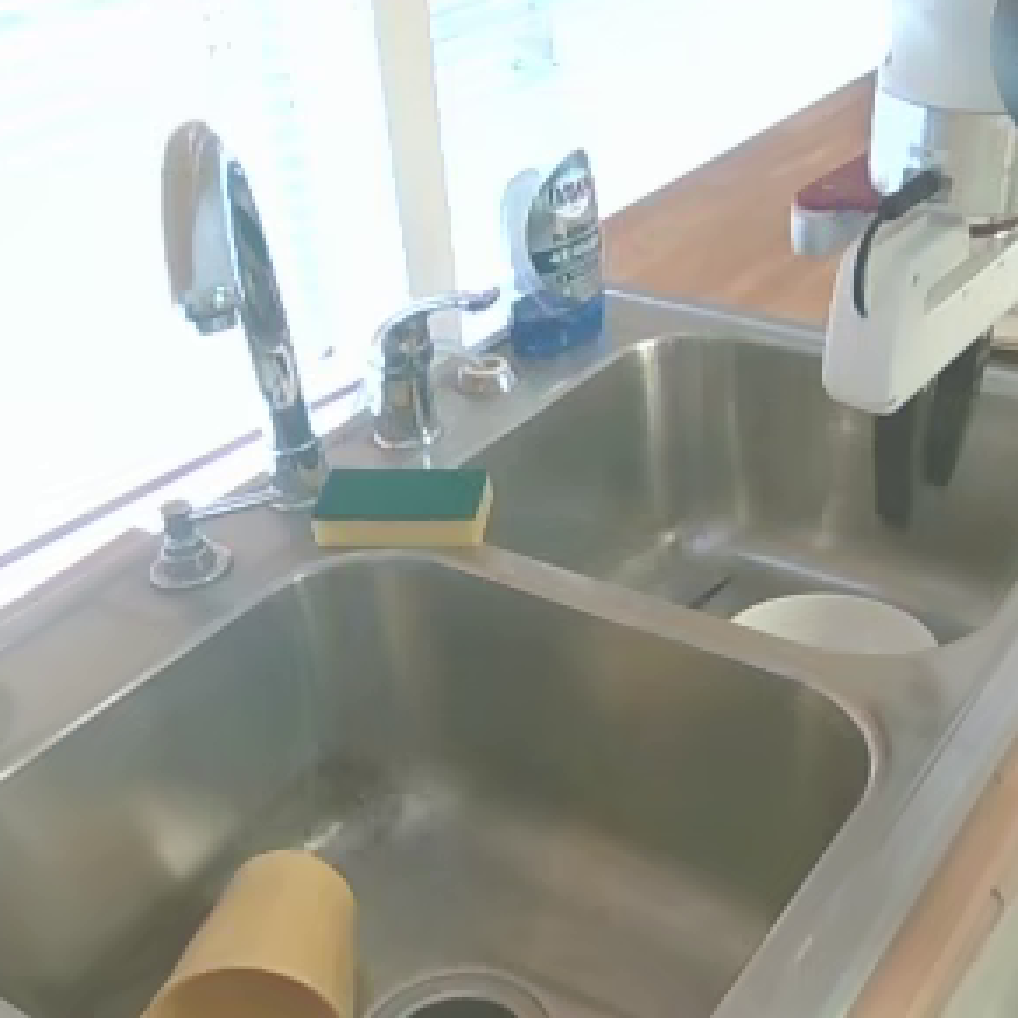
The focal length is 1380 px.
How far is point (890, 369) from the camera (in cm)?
61.7
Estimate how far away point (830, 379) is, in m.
0.634
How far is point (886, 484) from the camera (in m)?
0.721
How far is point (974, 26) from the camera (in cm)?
58.2
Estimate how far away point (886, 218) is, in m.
0.594
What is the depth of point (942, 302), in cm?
64.4
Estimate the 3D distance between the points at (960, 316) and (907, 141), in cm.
9.2
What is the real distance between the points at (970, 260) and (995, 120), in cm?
7.9
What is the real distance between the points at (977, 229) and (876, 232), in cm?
7.2
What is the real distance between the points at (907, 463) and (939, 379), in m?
0.071
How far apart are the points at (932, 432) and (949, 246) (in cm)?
15.7
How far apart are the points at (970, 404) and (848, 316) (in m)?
0.157
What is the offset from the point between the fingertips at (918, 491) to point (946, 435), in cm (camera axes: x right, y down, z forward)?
1.6, -3.1, 0.5
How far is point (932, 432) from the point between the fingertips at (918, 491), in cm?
3.6
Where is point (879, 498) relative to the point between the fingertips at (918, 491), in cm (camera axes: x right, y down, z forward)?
-2.6, 0.5, -2.7
